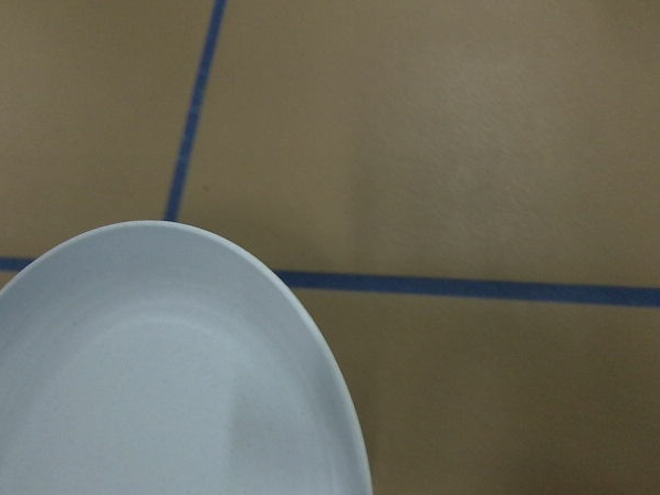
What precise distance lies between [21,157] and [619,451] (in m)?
0.421

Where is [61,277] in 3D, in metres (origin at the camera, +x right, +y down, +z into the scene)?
(-0.120, 0.014, 0.228)

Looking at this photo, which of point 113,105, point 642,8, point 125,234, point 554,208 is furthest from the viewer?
point 113,105

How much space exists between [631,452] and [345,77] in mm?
265

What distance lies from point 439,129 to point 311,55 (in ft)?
0.351

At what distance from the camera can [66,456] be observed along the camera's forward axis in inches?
8.90

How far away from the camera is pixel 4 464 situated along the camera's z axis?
23.1 centimetres

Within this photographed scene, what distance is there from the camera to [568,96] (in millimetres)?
301

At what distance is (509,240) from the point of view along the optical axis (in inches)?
11.00

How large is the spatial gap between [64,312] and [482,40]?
0.288m

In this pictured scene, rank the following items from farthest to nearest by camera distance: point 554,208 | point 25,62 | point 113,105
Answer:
point 25,62 > point 113,105 > point 554,208

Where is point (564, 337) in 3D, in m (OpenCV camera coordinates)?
(0.118, 0.045, 0.257)

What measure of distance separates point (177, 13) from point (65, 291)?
257mm

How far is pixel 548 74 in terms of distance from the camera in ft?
1.013

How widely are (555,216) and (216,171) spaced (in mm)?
208

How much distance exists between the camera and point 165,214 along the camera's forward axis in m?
0.332

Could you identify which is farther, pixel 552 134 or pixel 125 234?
pixel 552 134

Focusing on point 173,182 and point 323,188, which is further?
point 173,182

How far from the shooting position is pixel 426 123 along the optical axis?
1.033 ft

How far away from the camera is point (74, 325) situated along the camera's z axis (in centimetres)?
23.3

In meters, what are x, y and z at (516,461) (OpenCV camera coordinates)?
(0.089, 0.102, 0.242)

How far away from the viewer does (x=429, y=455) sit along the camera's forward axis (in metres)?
0.250

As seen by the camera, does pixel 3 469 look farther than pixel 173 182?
No
